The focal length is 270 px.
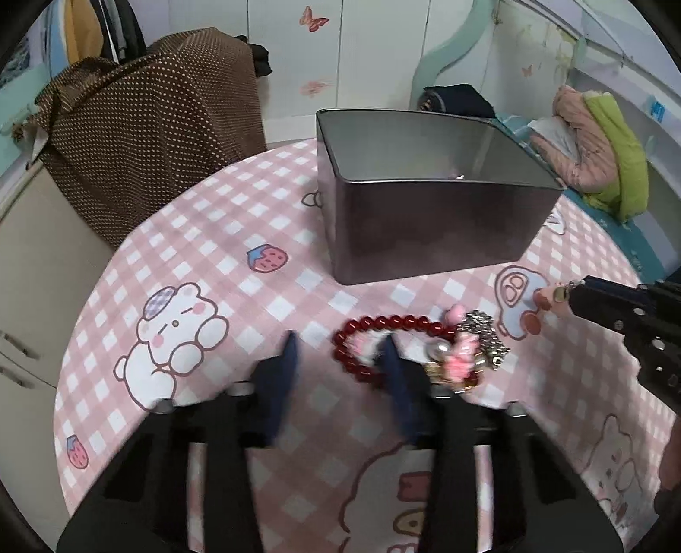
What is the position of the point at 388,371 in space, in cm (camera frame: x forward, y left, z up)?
(9.9, -1.9, -3.8)

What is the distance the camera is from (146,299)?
0.139 m

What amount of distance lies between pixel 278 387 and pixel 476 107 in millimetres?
1298

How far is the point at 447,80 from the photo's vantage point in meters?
0.987

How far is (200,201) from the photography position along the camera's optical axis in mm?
196

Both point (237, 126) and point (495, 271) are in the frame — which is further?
point (237, 126)

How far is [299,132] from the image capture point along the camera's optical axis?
3.138 feet

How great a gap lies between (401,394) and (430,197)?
80mm

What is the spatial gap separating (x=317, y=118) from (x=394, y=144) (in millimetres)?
64

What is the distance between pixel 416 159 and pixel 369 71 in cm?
115.5

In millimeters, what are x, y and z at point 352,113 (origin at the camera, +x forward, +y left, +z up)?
(152, -8, 108)

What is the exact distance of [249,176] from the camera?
0.713 ft

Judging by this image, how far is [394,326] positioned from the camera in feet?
0.439

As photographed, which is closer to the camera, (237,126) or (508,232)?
(508,232)

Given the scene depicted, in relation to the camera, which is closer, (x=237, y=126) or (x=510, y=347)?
(x=510, y=347)

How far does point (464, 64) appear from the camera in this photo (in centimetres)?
91.2

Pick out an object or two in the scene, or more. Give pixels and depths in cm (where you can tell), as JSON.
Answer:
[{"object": "red bead bracelet", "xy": [383, 322]}, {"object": "metal tin", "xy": [426, 222], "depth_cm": 11.8}]

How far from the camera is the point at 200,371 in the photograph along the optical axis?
4.57 inches
